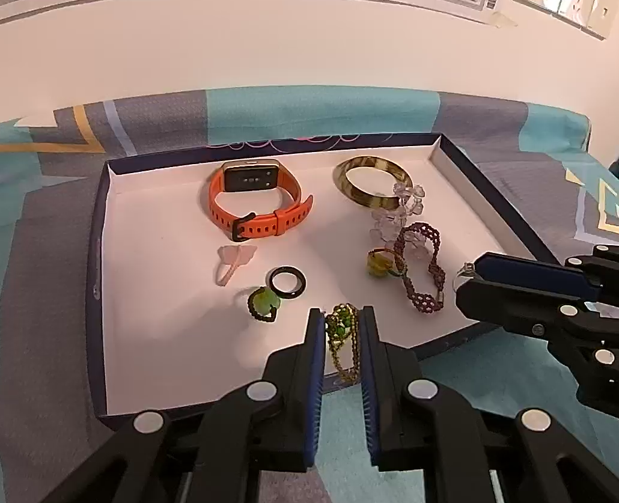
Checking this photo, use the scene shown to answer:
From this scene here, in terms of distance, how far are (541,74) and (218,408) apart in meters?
0.562

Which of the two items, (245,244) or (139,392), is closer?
(139,392)

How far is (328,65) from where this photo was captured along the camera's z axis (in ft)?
1.068

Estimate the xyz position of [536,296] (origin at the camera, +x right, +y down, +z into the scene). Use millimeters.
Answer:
(87, 19, 123)

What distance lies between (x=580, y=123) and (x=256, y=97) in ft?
1.789

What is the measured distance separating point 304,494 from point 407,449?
0.109 m

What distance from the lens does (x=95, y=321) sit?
0.162m

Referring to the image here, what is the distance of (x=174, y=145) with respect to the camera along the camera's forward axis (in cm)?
31.0

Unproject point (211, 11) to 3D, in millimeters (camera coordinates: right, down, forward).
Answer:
(-86, -198, 254)

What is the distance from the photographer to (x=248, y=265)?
0.230 m

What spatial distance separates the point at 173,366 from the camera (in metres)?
0.178

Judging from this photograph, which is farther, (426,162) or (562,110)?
(562,110)

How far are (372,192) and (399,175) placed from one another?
37 millimetres

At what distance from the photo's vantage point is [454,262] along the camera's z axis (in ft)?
0.840

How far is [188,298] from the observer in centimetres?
20.7

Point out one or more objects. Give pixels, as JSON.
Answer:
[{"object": "green bead chain", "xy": [342, 342]}, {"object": "silver ring", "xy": [463, 271]}]

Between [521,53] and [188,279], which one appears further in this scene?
[521,53]

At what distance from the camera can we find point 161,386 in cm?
17.0
